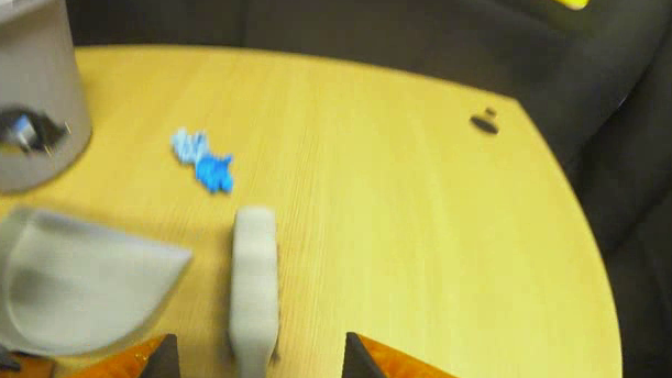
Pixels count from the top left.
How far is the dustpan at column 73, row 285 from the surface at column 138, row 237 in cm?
7.5

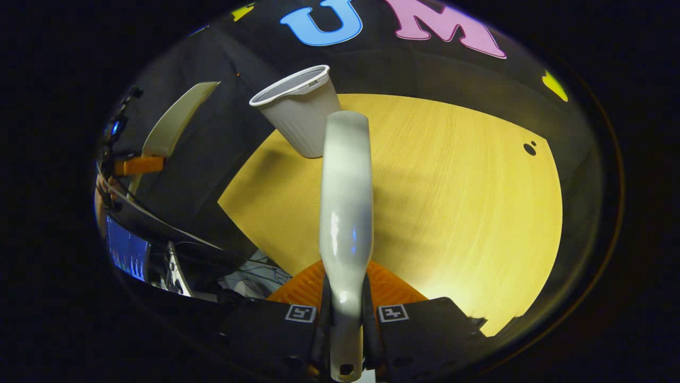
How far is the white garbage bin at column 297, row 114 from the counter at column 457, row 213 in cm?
39.6

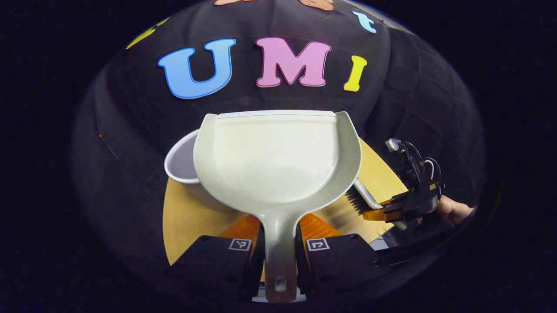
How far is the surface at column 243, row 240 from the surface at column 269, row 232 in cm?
2.9

